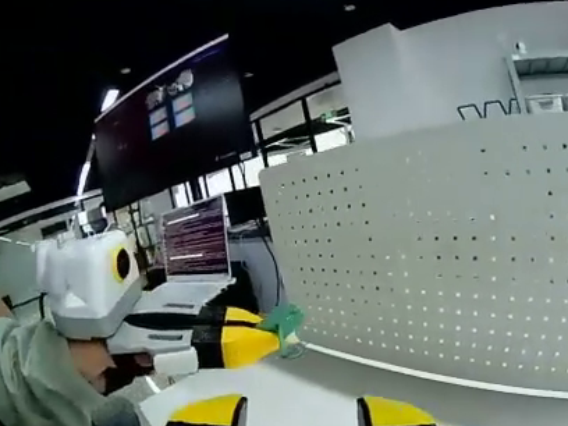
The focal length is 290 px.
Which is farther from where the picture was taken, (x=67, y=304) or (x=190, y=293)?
(x=190, y=293)

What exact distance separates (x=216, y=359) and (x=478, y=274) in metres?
0.314

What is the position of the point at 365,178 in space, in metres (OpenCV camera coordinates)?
(0.112, -0.049, 0.397)

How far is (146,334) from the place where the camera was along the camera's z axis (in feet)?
0.589

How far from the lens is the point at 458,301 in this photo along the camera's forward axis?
325 millimetres

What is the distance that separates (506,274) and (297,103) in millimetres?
4255

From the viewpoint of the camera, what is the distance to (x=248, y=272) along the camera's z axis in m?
2.718

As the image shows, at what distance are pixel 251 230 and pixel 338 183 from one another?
2.503m

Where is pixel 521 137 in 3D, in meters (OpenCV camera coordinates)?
(0.253, -0.096, 0.237)

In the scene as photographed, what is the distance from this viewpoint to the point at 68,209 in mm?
4449

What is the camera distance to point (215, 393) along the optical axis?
1.503 ft

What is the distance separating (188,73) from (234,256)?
2306mm

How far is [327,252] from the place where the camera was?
476 millimetres

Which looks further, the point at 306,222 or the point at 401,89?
the point at 401,89

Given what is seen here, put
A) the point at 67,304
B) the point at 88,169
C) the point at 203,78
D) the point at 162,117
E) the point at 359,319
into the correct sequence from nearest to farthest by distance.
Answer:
the point at 67,304 → the point at 359,319 → the point at 203,78 → the point at 162,117 → the point at 88,169

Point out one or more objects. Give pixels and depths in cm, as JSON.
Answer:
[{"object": "plate", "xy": [489, 266], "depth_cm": 28.9}, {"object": "laptop", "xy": [199, 240], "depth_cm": 85.6}, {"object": "green hook", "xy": [283, 322], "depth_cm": 20.2}, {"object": "dark wall screen", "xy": [169, 125], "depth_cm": 74.3}]

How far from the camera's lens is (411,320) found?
1.253ft

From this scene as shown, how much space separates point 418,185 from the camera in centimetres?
34.4
